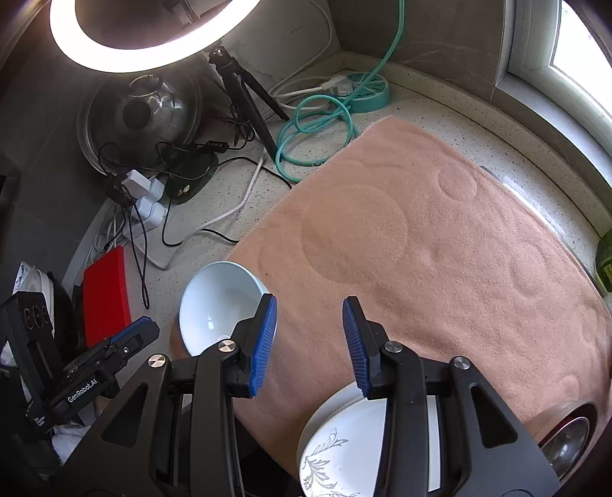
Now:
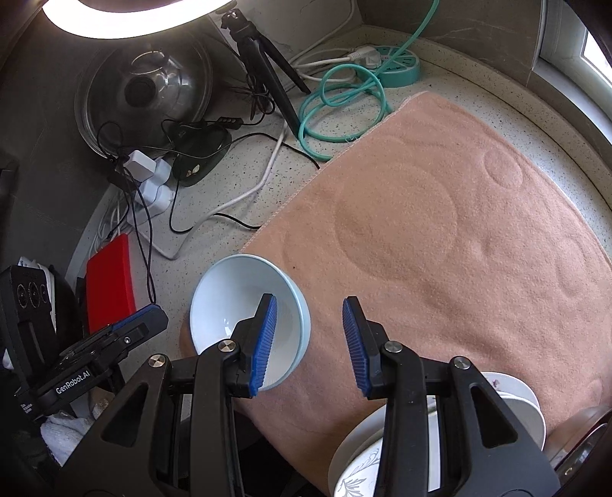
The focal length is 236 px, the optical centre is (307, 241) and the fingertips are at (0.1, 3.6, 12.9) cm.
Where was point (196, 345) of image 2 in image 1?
[187, 345]
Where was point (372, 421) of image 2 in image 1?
[330, 405]
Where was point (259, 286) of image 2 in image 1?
[237, 288]
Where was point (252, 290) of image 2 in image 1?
[231, 292]
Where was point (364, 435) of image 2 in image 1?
[323, 417]
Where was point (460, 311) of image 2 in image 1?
[409, 310]
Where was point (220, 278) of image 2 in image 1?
[205, 282]
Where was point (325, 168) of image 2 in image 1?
[294, 190]
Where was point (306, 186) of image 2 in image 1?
[278, 206]
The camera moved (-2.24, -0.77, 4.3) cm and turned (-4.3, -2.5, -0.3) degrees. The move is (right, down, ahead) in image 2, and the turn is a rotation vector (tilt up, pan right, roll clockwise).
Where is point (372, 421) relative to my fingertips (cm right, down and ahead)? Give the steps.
Same point in image 1: (330, 405)
Lens distortion: too large to triangulate
Depth by eye ≈ 13.9 cm
Right of the camera ≈ 5.1 cm
Down from the camera ≈ 14.0 cm
From the fingertips = (right, down, depth) - fingertips = (5.1, 14.0, 13.9) - (0.1, 3.6, 12.9) = (5.0, 10.4, 1.0) cm
Between the fingers? no
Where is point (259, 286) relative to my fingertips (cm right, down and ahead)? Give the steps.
Same point in image 1: (237, 288)
Lens distortion: too large to triangulate
Depth by eye ≈ 19.1 cm
Right of the camera = (x - centre x) * depth / focal length = (259 - 307) * 19.1 / 236 = -3.9 cm
Down from the camera = (y - centre y) * depth / focal length = (286 - 241) * 19.1 / 236 = 3.6 cm
From the fingertips = (right, down, depth) - fingertips = (-3.9, 3.6, 19.1) - (0.1, 3.6, 12.9) = (-4.0, 0.0, 6.2) cm
Between the fingers? no
